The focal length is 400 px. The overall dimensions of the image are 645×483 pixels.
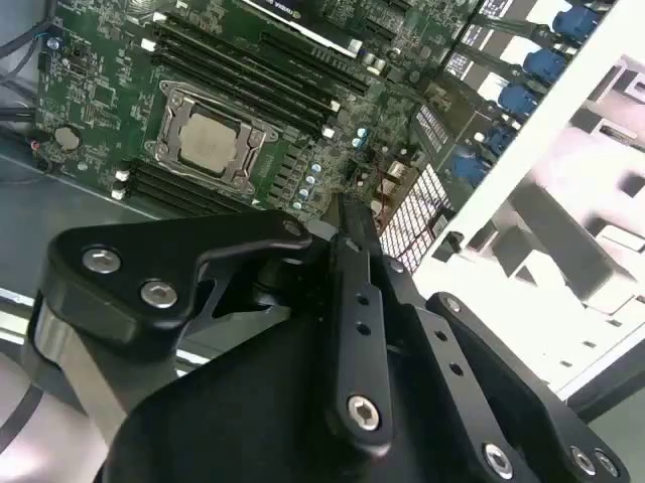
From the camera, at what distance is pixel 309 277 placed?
0.12 metres

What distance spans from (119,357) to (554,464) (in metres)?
0.09

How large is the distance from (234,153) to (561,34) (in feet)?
0.81

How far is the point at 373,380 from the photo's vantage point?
0.07m

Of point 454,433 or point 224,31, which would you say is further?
point 224,31

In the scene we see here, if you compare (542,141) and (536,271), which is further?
(536,271)

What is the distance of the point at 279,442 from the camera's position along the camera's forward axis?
0.06m

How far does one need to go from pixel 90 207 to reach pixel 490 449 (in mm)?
377

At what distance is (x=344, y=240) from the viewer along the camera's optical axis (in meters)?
0.13

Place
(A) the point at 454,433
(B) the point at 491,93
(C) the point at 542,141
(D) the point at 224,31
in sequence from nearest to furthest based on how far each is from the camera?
(A) the point at 454,433 < (C) the point at 542,141 < (B) the point at 491,93 < (D) the point at 224,31

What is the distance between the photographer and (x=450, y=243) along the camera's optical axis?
0.21m

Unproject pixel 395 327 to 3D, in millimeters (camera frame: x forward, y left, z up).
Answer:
(107, -20, -24)

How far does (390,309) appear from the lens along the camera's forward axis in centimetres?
11.4

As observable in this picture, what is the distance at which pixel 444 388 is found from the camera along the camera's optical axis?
78 millimetres

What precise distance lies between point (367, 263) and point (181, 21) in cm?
27.0

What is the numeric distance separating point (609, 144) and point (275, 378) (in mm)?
387

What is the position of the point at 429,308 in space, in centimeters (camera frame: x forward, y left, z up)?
(12.1, -3.3, -2.1)

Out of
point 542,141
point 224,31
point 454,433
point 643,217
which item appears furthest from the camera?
point 643,217

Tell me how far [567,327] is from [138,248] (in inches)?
20.38

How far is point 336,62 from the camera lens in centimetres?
30.7

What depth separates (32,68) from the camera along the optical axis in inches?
12.76

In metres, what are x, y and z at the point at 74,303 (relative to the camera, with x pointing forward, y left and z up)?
(0.070, 0.043, -0.011)

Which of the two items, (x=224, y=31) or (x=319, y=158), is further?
(x=319, y=158)
